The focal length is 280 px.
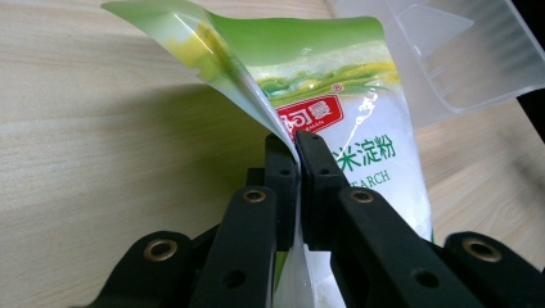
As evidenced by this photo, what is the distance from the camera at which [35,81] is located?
122mm

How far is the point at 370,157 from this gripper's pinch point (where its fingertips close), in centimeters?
3.9

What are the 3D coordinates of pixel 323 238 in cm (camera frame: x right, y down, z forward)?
(1.6, 2.6, 8.7)

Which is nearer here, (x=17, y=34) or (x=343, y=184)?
(x=343, y=184)

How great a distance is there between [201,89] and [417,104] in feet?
0.549

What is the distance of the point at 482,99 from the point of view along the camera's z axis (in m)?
0.292

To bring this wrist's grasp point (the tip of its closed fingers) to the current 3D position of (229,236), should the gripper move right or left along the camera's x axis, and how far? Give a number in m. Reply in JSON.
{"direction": "left", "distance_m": 0.020}

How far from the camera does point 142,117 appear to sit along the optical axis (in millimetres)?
141

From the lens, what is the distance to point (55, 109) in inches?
4.82

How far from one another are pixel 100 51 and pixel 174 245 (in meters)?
0.127

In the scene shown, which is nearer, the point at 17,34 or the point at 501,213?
the point at 17,34

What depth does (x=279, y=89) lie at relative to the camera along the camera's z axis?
0.125m

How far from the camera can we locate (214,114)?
16.4cm

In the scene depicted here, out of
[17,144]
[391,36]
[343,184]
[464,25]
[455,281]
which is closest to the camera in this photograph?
[455,281]

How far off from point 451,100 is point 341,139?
25.7cm

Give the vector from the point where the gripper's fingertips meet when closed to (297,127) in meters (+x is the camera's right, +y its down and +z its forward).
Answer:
(0.001, -0.018, 0.011)

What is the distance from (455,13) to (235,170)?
0.300m

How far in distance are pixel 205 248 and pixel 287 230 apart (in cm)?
2.7

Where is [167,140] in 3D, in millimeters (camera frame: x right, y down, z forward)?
(-53, -7, 144)

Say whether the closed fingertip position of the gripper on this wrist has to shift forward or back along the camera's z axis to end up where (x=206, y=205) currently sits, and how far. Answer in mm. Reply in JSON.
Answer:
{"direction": "forward", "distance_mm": 29}

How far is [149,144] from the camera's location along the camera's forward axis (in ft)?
0.453

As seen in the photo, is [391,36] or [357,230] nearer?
[357,230]

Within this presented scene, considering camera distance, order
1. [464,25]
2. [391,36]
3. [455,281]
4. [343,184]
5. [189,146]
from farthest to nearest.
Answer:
[464,25] → [391,36] → [189,146] → [343,184] → [455,281]

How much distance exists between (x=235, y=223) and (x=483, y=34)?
344 mm

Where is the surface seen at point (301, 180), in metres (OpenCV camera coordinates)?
(0.010, 0.009, 0.093)

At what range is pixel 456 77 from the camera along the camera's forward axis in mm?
309

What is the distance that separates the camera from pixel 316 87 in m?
0.132
